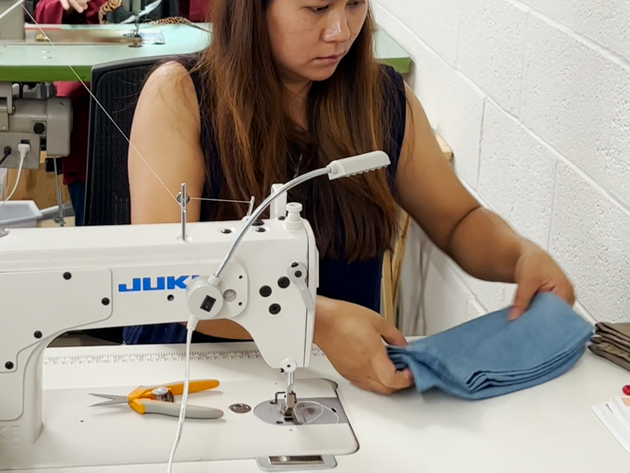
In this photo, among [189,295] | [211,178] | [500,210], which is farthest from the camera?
[500,210]

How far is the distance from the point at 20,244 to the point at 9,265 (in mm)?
25

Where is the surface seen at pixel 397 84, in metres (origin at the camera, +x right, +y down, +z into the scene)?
(0.13, -0.25, 1.70)

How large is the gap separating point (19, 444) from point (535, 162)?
1144 millimetres

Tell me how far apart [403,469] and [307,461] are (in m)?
0.10

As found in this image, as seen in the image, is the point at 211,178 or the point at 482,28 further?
the point at 482,28

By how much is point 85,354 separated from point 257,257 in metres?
0.34

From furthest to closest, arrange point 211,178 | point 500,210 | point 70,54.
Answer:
point 70,54 → point 500,210 → point 211,178

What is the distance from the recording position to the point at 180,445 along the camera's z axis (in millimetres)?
1108

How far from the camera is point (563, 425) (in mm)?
1207

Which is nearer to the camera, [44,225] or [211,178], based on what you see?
[211,178]

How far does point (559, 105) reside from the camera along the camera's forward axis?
1794 millimetres

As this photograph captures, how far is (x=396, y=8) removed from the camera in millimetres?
2795

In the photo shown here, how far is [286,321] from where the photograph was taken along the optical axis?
44.3 inches

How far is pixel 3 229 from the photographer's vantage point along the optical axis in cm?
107

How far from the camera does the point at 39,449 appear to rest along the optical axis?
109 cm

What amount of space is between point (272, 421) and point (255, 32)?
612 mm

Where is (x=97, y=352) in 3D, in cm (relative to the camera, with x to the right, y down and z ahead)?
(-28, 15, 131)

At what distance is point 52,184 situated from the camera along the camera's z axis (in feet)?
10.5

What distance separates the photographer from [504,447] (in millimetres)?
1155

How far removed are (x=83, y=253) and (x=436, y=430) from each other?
0.44 meters

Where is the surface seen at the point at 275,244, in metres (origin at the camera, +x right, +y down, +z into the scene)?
(-0.04, 0.01, 1.10)
